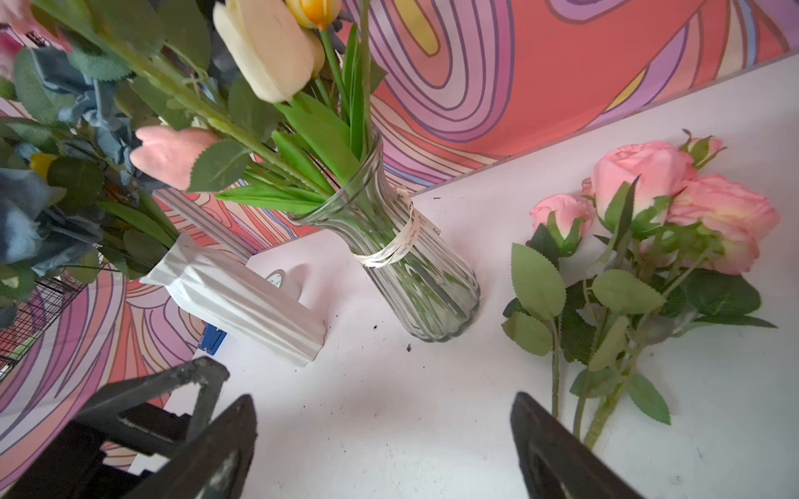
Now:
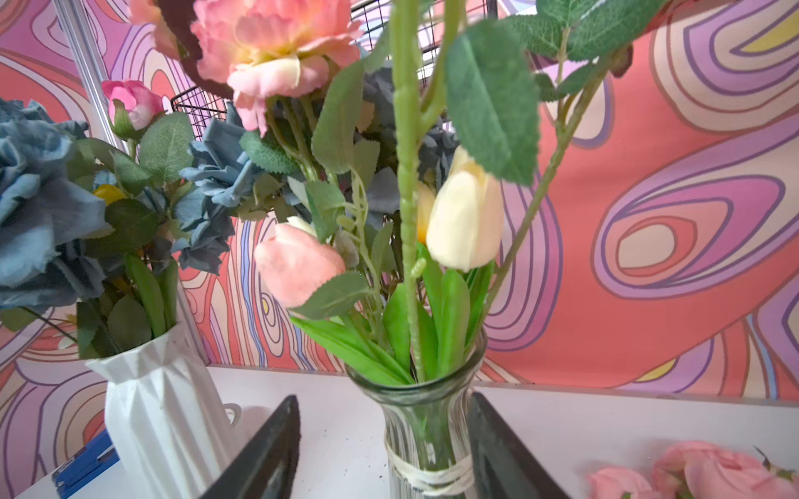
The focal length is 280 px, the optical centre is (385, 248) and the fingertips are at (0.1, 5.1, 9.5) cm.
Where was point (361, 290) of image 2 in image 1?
[241, 152]
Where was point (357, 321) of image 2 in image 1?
[263, 176]
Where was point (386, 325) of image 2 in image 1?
[295, 168]
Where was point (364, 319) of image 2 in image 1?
[271, 172]
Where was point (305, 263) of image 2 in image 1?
[174, 152]
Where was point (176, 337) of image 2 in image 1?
[184, 242]
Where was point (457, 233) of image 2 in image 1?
[255, 73]
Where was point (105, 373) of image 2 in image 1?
[155, 282]
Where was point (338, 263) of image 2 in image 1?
[204, 140]
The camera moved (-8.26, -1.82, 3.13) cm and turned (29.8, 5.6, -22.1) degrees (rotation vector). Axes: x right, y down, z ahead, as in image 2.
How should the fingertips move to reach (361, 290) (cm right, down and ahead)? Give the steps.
Same point in image 1: (241, 152)
Lens distortion: small
With the camera's turn undone = (241, 152) rotated by (-29.8, -5.6, 22.1) degrees = (237, 247)
Parallax in x = 237 − 361 = -124 px
Pixels from centre = 237 − 385 = -148 px
Depth = (focal length × move right − pixels from centre × move ahead) ÷ parallax = (280 × (-8.26) − (-148) × 3.13) ÷ (-124) = (-2312.8 − (-463.24)) ÷ (-124) = -1849.56 ÷ (-124) = 14.9 cm
Right of the camera = (x − centre x) × depth ÷ focal length = (361 − 385) × 14.9 ÷ 280 = -1.3 cm
Down from the camera = (y − centre y) × depth ÷ focal length = (290 − 248) × 14.9 ÷ 280 = 2.2 cm
From the fingertips = (right, down, depth) − fingertips = (-1.3, 2.2, 14.9) − (0.1, 5.1, 9.5) = (-1.4, -2.9, 5.4) cm
Between the fingers? no
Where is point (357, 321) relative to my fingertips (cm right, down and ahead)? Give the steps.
Same point in image 1: (263, 176)
Lens distortion: small
With the camera's turn undone = (263, 176) rotated by (-29.8, -5.6, 22.1) degrees = (243, 274)
Parallax in x = 243 − 357 = -114 px
Pixels from centre = 243 − 385 = -142 px
Depth = (focal length × move right − pixels from centre × move ahead) ÷ parallax = (280 × (-8.26) − (-142) × 3.13) ÷ (-114) = (-2312.8 − (-444.46)) ÷ (-114) = -1868.34 ÷ (-114) = 16.4 cm
Right of the camera ≈ -1.7 cm
Down from the camera ≈ 4.0 cm
From the fingertips = (right, down, depth) − fingertips = (-1.7, 4.0, 16.4) − (0.1, 5.1, 9.5) = (-1.8, -1.1, 6.9) cm
Between the fingers? no
